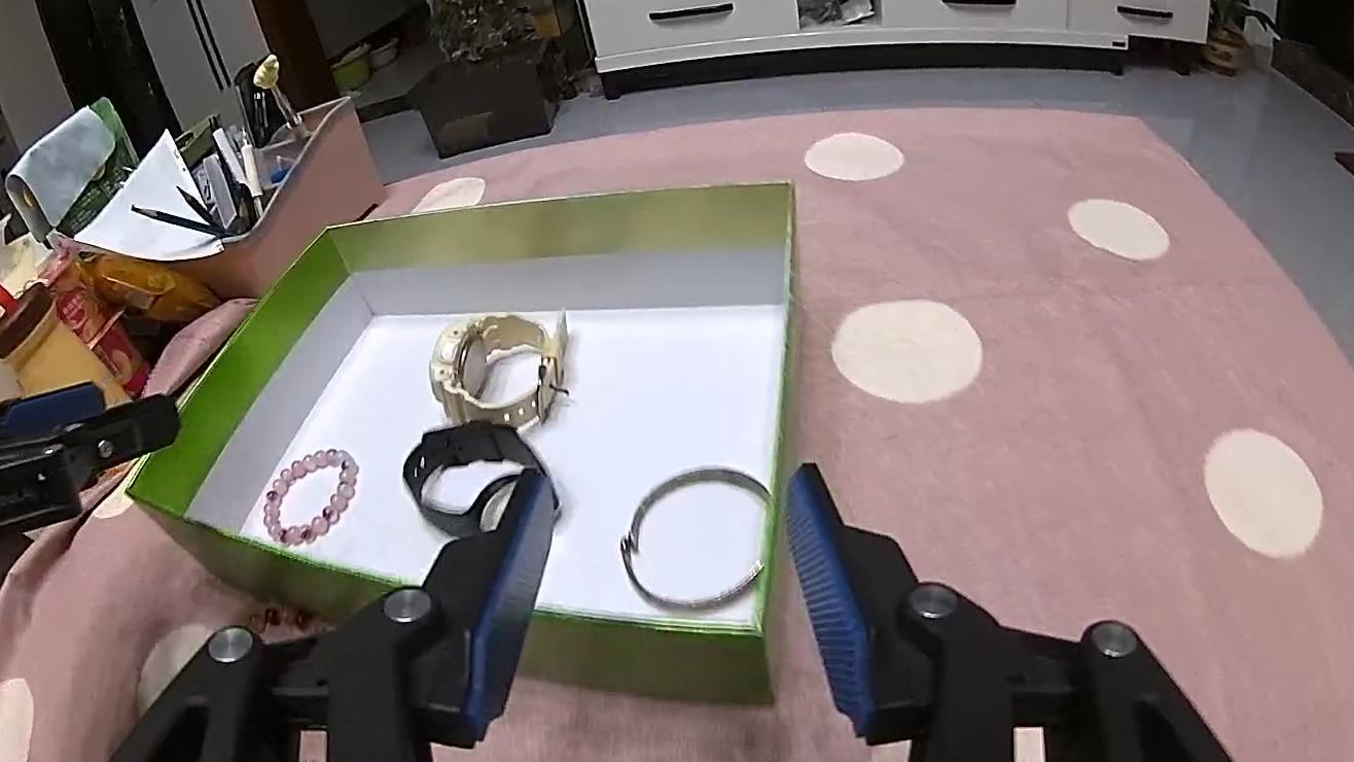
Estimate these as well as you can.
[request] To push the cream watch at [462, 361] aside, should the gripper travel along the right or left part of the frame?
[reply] left
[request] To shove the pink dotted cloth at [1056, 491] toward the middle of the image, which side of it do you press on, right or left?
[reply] right
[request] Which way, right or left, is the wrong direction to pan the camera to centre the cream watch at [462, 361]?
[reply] right
